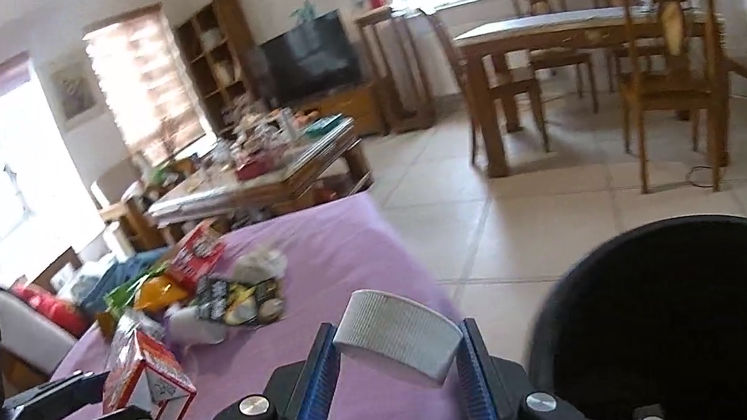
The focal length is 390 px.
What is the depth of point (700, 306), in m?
0.262
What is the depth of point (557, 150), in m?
2.070
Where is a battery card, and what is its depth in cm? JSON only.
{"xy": [241, 305], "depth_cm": 35.6}
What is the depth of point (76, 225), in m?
2.530
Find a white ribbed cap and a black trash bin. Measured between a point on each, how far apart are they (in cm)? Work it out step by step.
White ribbed cap: pixel (398, 336), depth ≈ 10.2 cm
Black trash bin: pixel (715, 371), depth ≈ 26.2 cm
Offset in the image plane ≈ 32.2 cm
Depth offset = 26.2 − 10.2 = 16.0 cm
Straight-line distance = √(offset in the image plane² + depth offset²) = √(32.2² + 16.0²) = 36.0 cm
